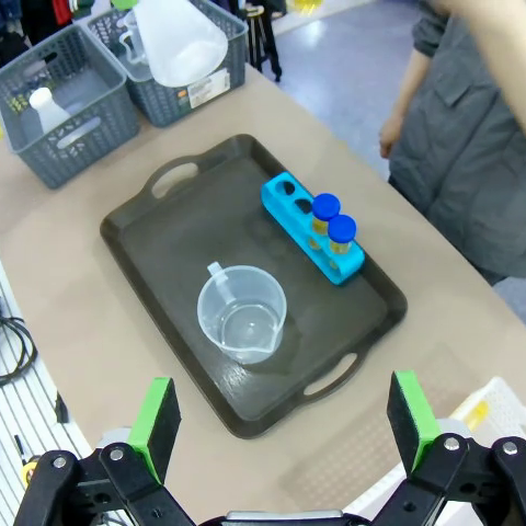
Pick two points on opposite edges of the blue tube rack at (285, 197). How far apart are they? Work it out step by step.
Real span ≈ 17.4 cm
Edge pixels: (268, 182), (354, 273)
Apparent span = √((354 - 268)² + (273 - 182)²) = 125 px
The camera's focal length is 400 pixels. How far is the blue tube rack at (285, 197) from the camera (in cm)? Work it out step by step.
Distance from the camera = focal length · real span / apparent span = 400 · 17.4 / 125 = 55.7 cm
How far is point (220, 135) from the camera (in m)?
0.663
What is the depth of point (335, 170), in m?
0.629
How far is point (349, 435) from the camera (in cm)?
47.4
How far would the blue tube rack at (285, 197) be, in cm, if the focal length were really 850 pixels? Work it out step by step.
Distance from the camera = focal length · real span / apparent span = 850 · 17.4 / 125 = 118.3 cm
